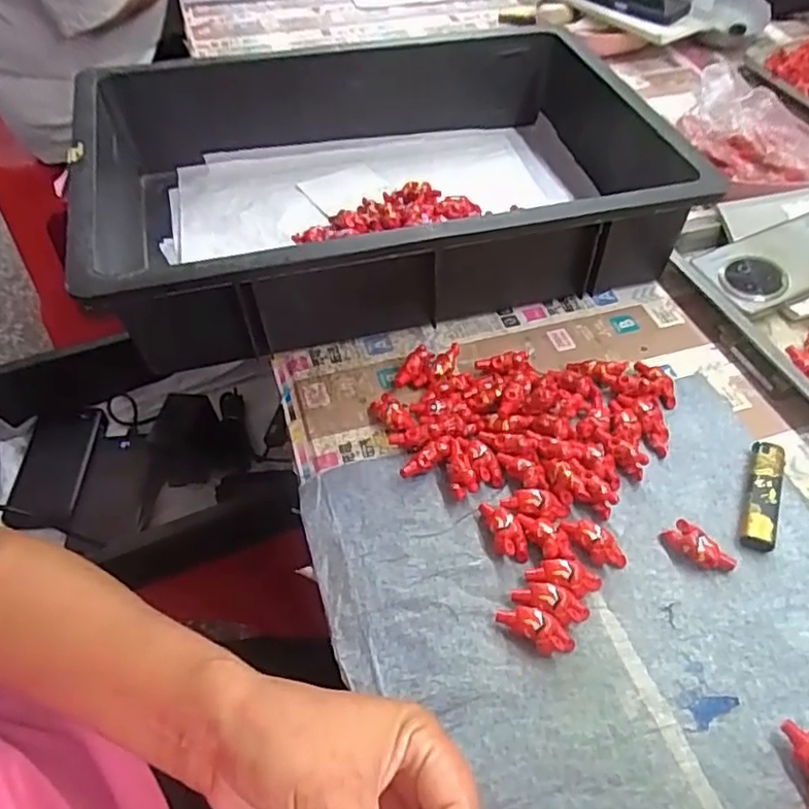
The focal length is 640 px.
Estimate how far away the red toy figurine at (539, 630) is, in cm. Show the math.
Edges: (501, 608), (569, 652)
Real size ≈ 4.3 cm
Apparent size = √((569 - 501)² + (652 - 608)²) = 81 px
Depth = focal length · real size / apparent size = 640 · 4.3 / 81 = 34.0 cm
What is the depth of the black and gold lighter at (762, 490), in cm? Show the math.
Edges: (769, 441), (756, 551)
Real size ≈ 6.9 cm
Apparent size = √((769 - 756)² + (551 - 441)²) = 111 px
Depth = focal length · real size / apparent size = 640 · 6.9 / 111 = 39.8 cm
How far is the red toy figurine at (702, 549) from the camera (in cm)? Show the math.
Edges: (674, 523), (730, 572)
Real size ≈ 4.4 cm
Apparent size = √((730 - 674)² + (572 - 523)²) = 74 px
Depth = focal length · real size / apparent size = 640 · 4.4 / 74 = 38.1 cm
